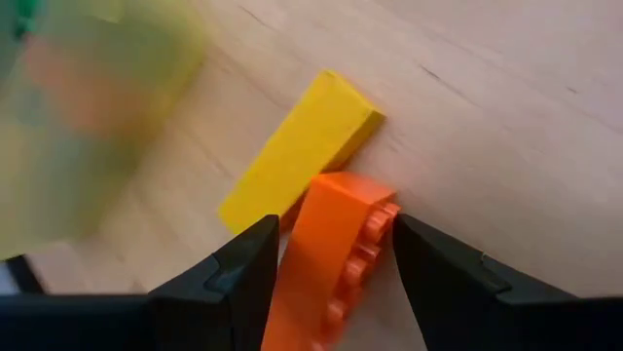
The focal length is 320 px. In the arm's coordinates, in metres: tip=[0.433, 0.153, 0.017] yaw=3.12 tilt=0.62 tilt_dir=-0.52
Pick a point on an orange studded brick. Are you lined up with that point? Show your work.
Orange studded brick: pixel (336, 258)
Where the gripper would land, going straight down: (342, 229)
Error right in the image ≈ 0.005 m
Error up in the image ≈ -0.006 m
Image right, in the arm's axes = (cos(yaw), sin(yaw)) = (cos(3.12), sin(3.12)) = (-1.000, 0.022)
Image up, in the arm's axes = (-sin(yaw), cos(yaw)) = (-0.022, -1.000)
Move = error right × image right + error up × image up = 0.005 × (-1.000, 0.022) + (-0.006) × (-0.022, -1.000) = (-0.005, 0.006) m
New position = tip + move = (0.433, 0.153) + (-0.005, 0.006) = (0.428, 0.159) m
Length of the move = √((-0.005)² + 0.006²) = 0.008 m
Lined up (within 0.02 m)? 0.008 < 0.02, so yes
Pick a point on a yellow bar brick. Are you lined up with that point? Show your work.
Yellow bar brick: pixel (297, 161)
Where the gripper would land, going straight down: (342, 229)
Error right in the image ≈ -0.019 m
Error up in the image ≈ 0.023 m
Image right, in the arm's axes = (cos(yaw), sin(yaw)) = (cos(3.12), sin(3.12)) = (-1.000, 0.022)
Image up, in the arm's axes = (-sin(yaw), cos(yaw)) = (-0.022, -1.000)
Move = error right × image right + error up × image up = -0.019 × (-1.000, 0.022) + 0.023 × (-0.022, -1.000) = (0.018, -0.023) m
New position = tip + move = (0.433, 0.153) + (0.018, -0.023) = (0.451, 0.130) m
Length of the move = √(0.018² + (-0.023)²) = 0.029 m
Lined up (within 0.02 m)? 0.029 ≥ 0.02, so no
